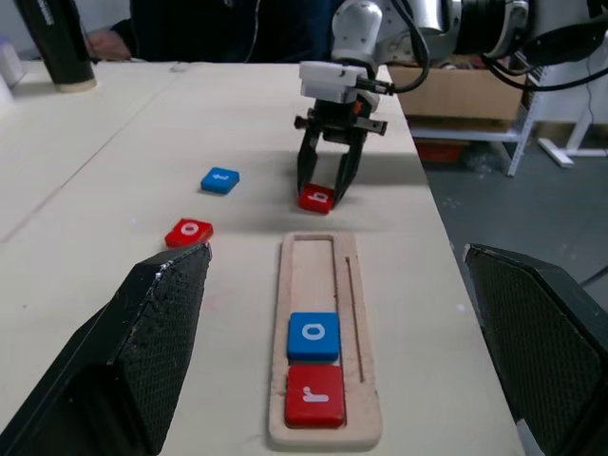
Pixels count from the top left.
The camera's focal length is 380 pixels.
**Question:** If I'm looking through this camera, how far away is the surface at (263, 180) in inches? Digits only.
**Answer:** 15.5

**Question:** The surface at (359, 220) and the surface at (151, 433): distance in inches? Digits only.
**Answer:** 11.4

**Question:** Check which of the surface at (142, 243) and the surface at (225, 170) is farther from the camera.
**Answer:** surface at (225, 170)

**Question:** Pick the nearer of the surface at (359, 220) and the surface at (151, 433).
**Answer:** surface at (151, 433)

